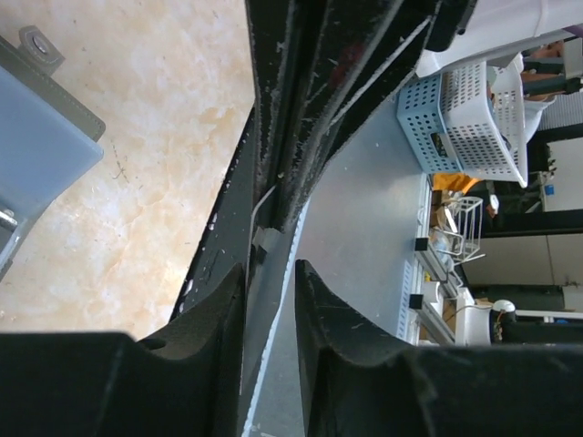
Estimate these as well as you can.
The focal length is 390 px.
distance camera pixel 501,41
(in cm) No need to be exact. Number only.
36
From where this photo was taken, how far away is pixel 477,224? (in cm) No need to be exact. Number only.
387
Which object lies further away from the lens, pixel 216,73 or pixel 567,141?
pixel 567,141
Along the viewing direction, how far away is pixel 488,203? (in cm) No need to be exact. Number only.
407
